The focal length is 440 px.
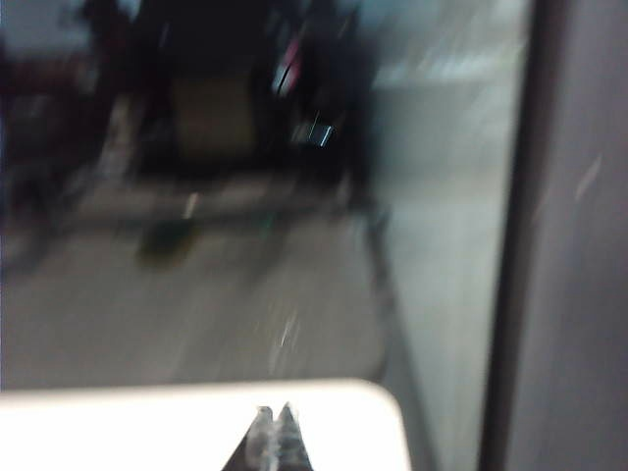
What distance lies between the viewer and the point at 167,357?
20.73 inches

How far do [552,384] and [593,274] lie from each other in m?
0.117

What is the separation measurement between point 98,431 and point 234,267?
0.336 meters

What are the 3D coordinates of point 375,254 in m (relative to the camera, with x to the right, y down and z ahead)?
(0.092, 0.034, 0.736)

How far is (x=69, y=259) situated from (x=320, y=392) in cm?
57.5

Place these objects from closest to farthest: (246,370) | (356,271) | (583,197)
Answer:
(583,197), (246,370), (356,271)

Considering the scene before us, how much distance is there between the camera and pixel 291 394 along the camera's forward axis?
17.89 inches

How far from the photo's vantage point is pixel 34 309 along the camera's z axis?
64.8cm

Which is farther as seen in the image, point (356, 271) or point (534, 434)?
point (356, 271)

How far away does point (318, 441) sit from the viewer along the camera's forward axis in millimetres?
400

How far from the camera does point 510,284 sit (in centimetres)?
42.5

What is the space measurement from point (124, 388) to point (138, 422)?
0.063m

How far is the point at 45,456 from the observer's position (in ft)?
1.325

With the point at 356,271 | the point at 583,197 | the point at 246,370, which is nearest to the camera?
the point at 583,197

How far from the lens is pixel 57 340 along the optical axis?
0.574 metres

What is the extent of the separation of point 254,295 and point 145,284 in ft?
0.614

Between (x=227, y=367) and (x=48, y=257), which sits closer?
(x=227, y=367)

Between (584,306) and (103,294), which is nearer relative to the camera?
(584,306)

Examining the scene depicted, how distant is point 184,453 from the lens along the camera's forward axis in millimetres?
398

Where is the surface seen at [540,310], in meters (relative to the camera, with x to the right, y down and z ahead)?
(0.198, 0.069, 0.402)

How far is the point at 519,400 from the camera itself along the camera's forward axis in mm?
434

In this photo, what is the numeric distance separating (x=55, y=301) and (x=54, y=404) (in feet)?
0.797

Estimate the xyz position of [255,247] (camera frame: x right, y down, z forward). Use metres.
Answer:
(-0.114, 0.024, 0.792)
